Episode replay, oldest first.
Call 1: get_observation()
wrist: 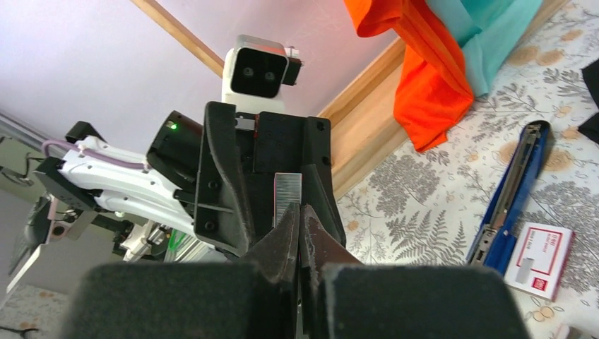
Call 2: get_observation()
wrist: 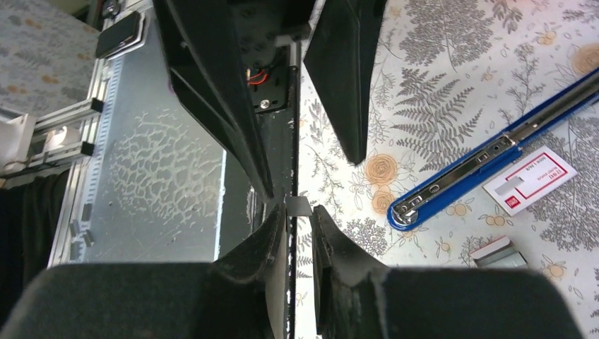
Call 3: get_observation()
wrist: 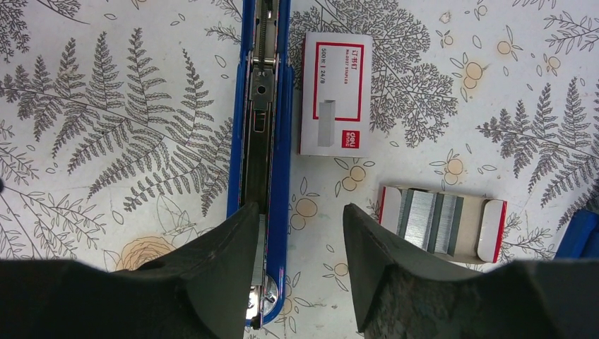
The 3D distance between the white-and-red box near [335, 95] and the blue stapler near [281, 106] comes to 34 mm.
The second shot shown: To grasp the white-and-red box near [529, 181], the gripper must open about 39 mm.
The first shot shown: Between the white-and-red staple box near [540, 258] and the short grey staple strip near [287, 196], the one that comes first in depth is the short grey staple strip.
